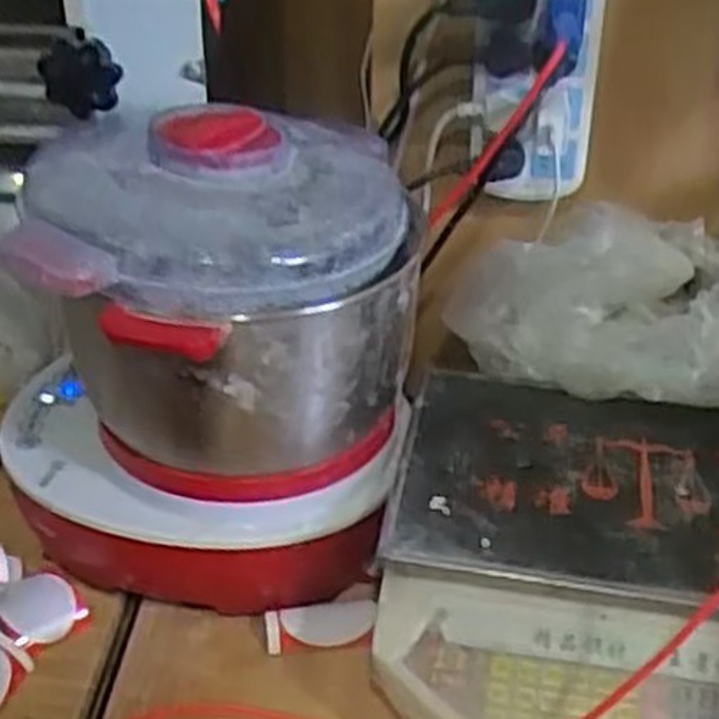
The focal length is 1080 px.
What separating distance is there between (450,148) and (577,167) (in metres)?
0.104

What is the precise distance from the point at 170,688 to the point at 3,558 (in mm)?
164

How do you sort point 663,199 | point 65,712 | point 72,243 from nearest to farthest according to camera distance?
1. point 72,243
2. point 65,712
3. point 663,199

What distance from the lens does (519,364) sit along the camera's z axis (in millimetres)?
844

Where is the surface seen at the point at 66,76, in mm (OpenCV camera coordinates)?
(-202, -195, 765)

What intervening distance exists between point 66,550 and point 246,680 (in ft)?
0.530

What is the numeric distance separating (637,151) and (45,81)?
1.641ft

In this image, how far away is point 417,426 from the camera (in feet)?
2.598

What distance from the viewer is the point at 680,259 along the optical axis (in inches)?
32.11

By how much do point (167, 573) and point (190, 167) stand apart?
10.78 inches

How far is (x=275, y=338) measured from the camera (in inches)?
24.71

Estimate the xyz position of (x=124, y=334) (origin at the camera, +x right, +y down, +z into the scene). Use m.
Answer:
(-0.128, -0.014, 0.594)

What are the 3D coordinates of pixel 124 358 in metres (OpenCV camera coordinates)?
(-0.142, 0.000, 0.661)

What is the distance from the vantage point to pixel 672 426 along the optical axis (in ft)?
2.625

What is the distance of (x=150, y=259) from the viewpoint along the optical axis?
0.611 metres

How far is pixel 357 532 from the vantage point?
0.746 metres

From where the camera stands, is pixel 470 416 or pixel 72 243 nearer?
pixel 72 243

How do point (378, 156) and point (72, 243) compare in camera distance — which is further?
point (378, 156)

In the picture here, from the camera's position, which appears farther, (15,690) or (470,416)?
(470,416)

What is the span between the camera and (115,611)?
31.00 inches

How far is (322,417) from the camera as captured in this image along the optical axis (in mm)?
687

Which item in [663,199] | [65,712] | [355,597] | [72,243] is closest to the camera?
[72,243]

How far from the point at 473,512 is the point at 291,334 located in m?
0.183
